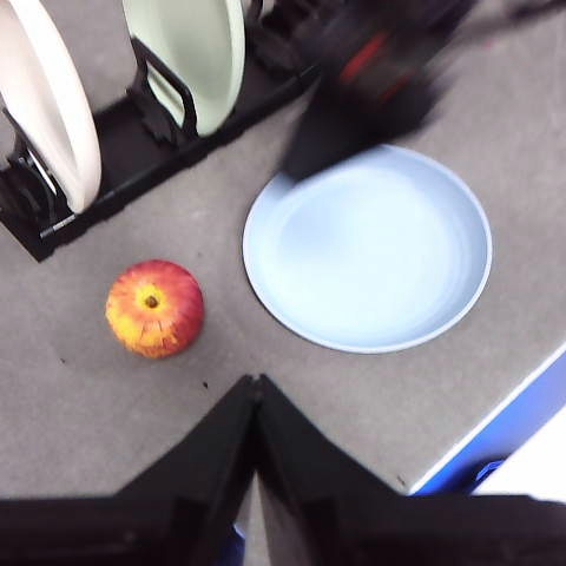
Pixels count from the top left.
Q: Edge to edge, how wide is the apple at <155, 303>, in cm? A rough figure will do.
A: About 8 cm.
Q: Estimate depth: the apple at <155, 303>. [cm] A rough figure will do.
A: About 42 cm.
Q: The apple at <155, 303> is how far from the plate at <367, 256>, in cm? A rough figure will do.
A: About 18 cm.
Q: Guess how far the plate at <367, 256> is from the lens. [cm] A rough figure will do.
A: About 45 cm.
